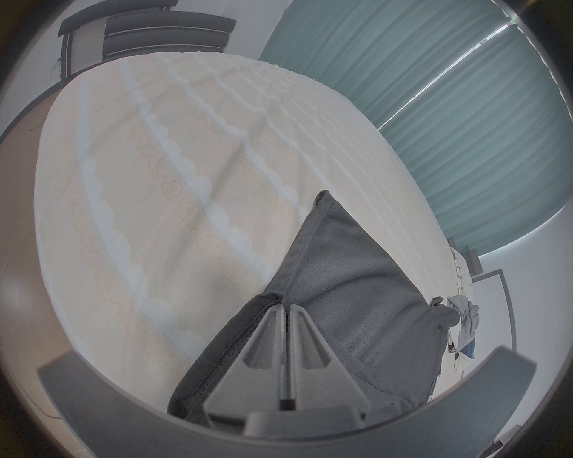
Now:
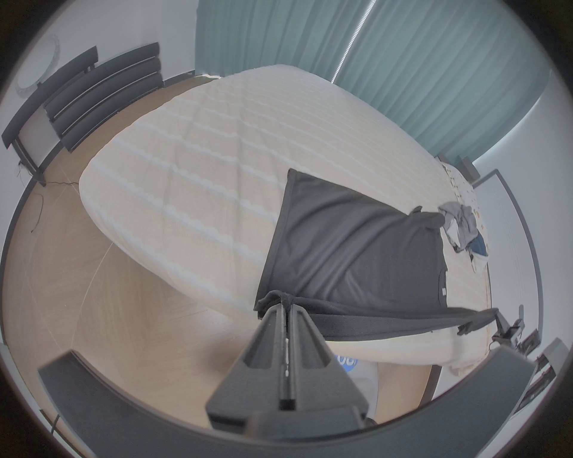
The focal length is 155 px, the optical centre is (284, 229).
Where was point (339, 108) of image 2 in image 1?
[384, 155]
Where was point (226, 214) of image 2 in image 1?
[164, 222]
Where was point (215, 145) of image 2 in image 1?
[226, 108]
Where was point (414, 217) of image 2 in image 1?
[435, 311]
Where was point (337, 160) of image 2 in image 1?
[379, 209]
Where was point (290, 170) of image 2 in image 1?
[324, 193]
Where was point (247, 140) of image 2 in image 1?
[274, 125]
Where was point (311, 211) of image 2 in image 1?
[337, 281]
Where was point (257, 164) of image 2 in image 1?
[274, 160]
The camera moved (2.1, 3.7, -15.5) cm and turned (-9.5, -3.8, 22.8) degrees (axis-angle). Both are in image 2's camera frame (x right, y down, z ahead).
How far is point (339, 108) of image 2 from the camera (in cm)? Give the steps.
Match in image 1: (384, 155)
Lens distortion: too large to triangulate
Depth ≈ 62.0 cm
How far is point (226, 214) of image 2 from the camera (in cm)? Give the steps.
Match in image 1: (164, 222)
Lens distortion: too large to triangulate
Depth ≈ 25.6 cm
